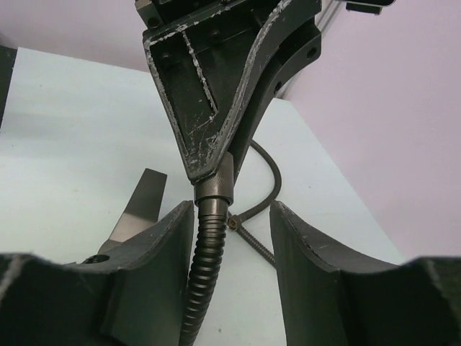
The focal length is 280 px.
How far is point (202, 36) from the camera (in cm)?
15.7
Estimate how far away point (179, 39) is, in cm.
15.5
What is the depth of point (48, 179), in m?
0.383
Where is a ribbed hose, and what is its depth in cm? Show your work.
Pixel: (209, 251)
Edges: (190, 270), (218, 274)
Size in pixels = √((218 - 190)² + (274 - 270)²) = 28 px
Actual size ≈ 1.2 cm
Depth = focal length · actual size / size in pixels = 280 · 1.2 / 28 = 12.0 cm
